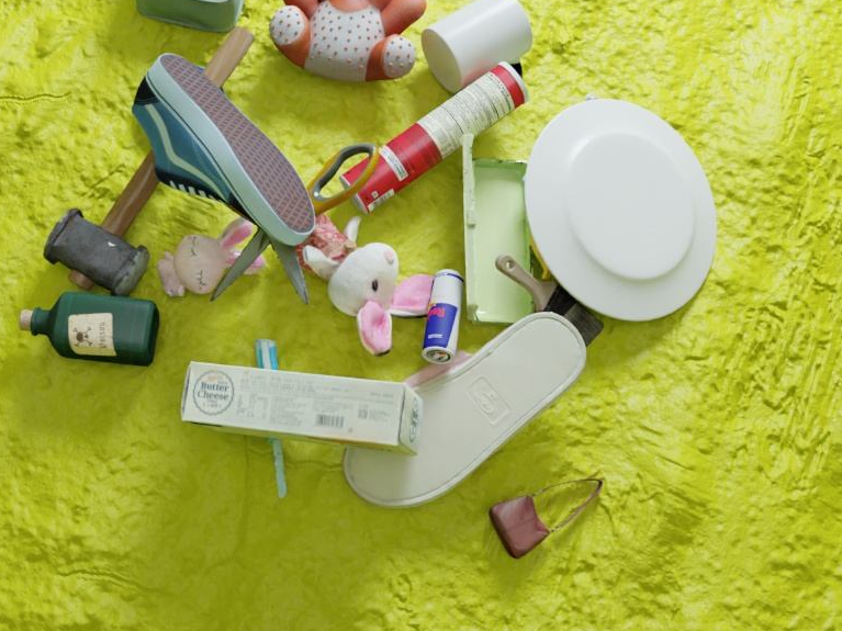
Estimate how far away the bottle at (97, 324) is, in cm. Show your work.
Edges: (19, 319), (158, 334)
Real size parallel to the image plane ≈ 13.9 cm
Apparent size = √((158 − 19)² + (334 − 319)²) = 140 px
Focal length ≈ 1010 px
Depth = focal length × real size ÷ apparent size = 1010 × 13.9 ÷ 140 = 100.3 cm
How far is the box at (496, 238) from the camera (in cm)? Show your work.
Edges: (472, 134), (479, 324)
Real size parallel to the image plane ≈ 20.0 cm
Apparent size = √((479 − 472)² + (324 − 134)²) = 190 px
Depth = focal length × real size ÷ apparent size = 1010 × 20.0 ÷ 190 = 106.3 cm
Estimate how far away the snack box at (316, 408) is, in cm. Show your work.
Edges: (182, 391), (420, 420)
Real size parallel to the image plane ≈ 22.4 cm
Apparent size = √((420 − 182)² + (420 − 391)²) = 240 px
Depth = focal length × real size ÷ apparent size = 1010 × 22.4 ÷ 240 = 94.3 cm
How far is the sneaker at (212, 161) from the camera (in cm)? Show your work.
Edges: (141, 82), (299, 244)
Real size parallel to the image plane ≈ 22.4 cm
Apparent size = √((299 − 141)² + (244 − 82)²) = 226 px
Depth = focal length × real size ÷ apparent size = 1010 × 22.4 ÷ 226 = 100.1 cm
